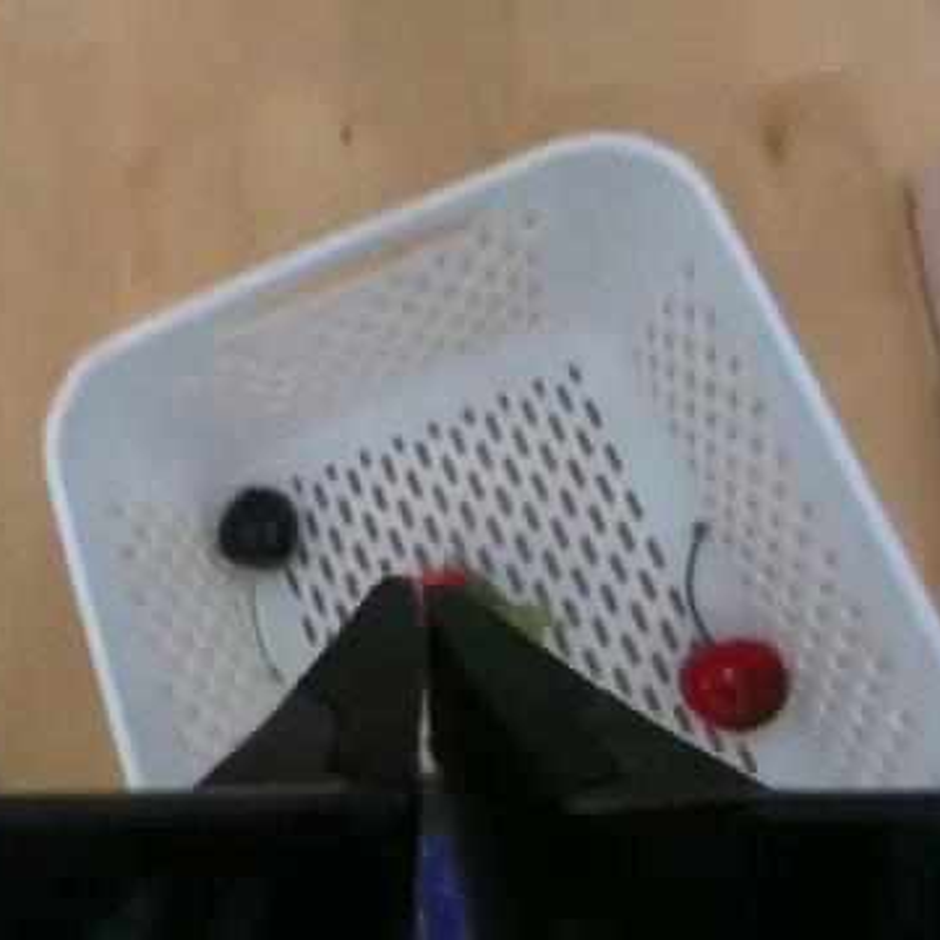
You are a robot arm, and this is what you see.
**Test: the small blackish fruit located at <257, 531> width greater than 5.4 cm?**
Nope.

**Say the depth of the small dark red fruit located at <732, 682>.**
Approximately 21.4 cm.

